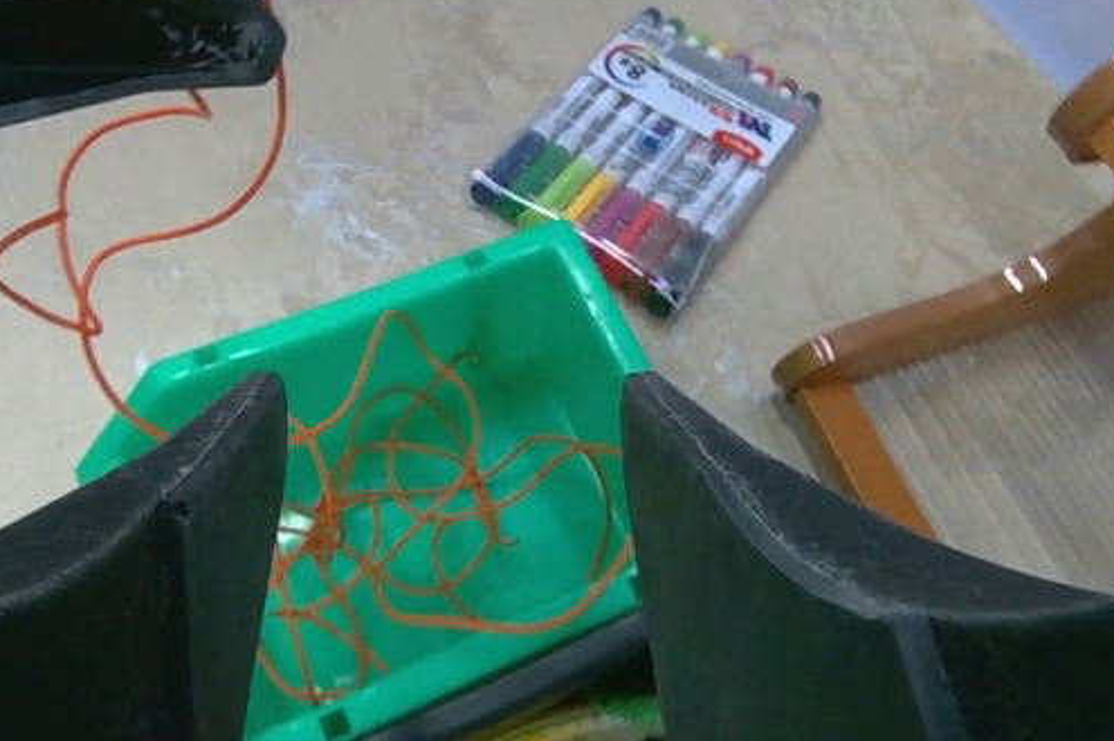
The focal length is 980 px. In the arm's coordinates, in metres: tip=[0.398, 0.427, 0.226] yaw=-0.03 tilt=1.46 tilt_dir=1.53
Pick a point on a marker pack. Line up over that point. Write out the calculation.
Marker pack: pixel (652, 151)
Where the gripper would land: (445, 669)
Error right in the image ≈ 0.089 m
Error up in the image ≈ 0.208 m
Image right, in the arm's axes = (cos(yaw), sin(yaw)) = (cos(-0.03), sin(-0.03)) = (1.000, -0.030)
Image up, in the arm's axes = (-sin(yaw), cos(yaw)) = (0.030, 1.000)
Move = error right · image right + error up · image up = 0.089 · (1.000, -0.030) + 0.208 · (0.030, 1.000) = (0.095, 0.205) m
Goal = tip + move = (0.398, 0.427) + (0.095, 0.205) = (0.493, 0.632) m
Length of the move = √(0.095² + 0.205²) = 0.226 m
Lined up before moving (within 0.02 m)? 0.226 ≥ 0.02, so no
